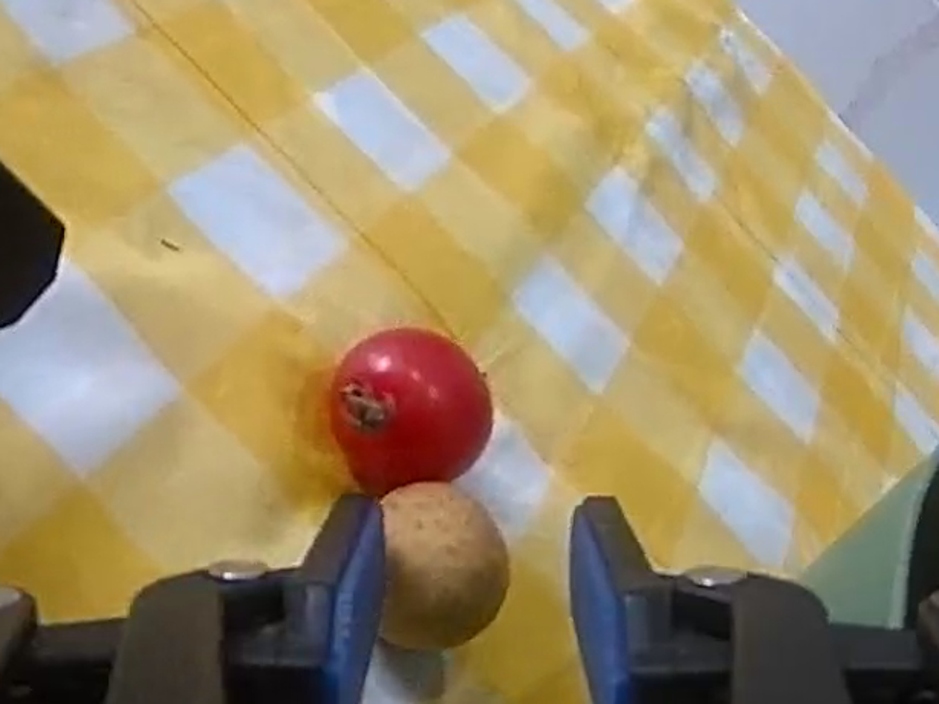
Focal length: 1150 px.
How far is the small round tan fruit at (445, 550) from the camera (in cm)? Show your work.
True size: about 2.6 cm
Edge pixels: (445, 484), (447, 649)
Apparent size = sqrt((447 - 445)^2 + (649 - 484)^2) = 165 px
Depth = focal length * true size / apparent size = 1150 * 2.6 / 165 = 18.1 cm
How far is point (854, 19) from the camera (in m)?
1.595
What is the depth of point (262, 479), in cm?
18.2
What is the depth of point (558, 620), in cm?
20.7
